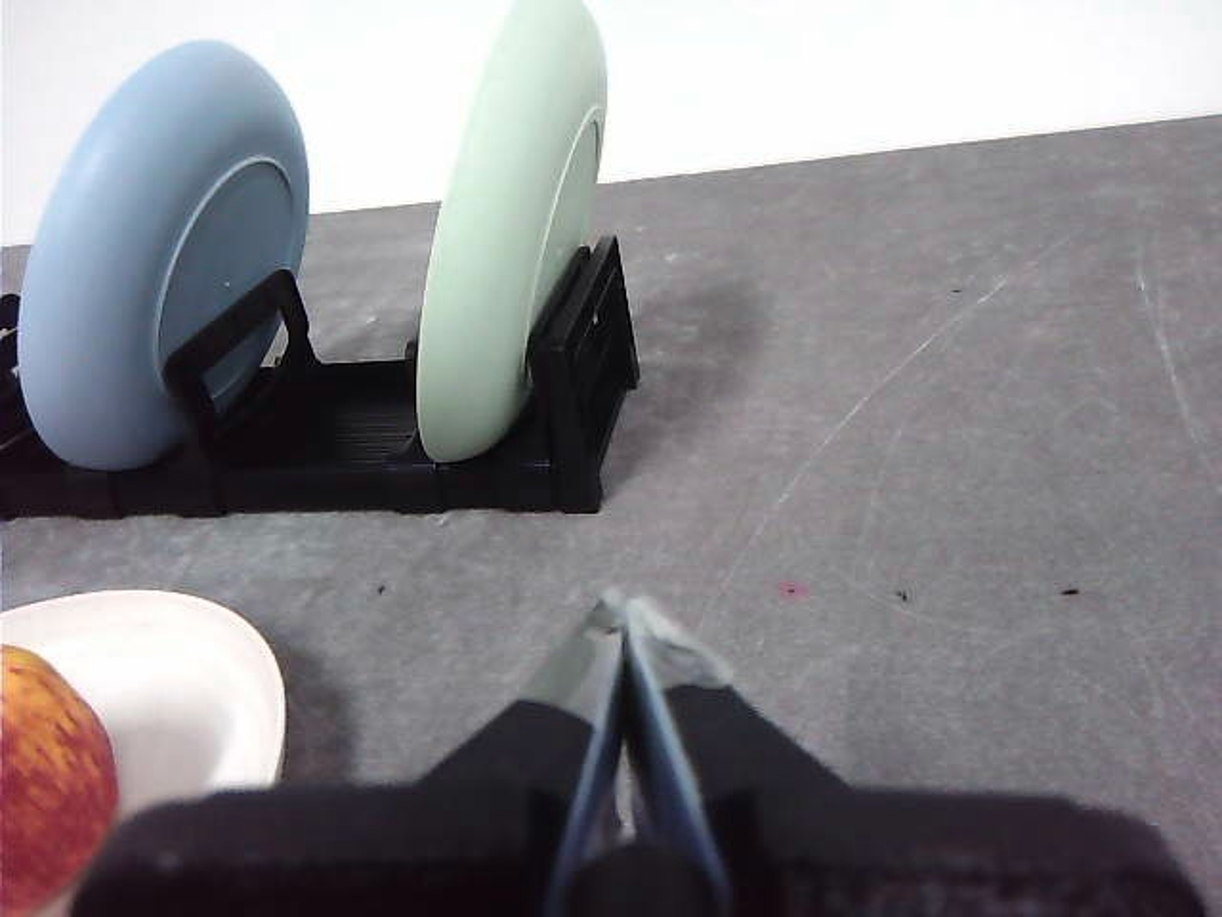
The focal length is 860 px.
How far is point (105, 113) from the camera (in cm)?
30.2
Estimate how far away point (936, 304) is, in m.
0.469
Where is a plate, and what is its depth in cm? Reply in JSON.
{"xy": [180, 199], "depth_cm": 32.7}
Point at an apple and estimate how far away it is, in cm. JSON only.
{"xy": [58, 759], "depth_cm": 22.7}
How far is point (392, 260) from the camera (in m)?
0.663
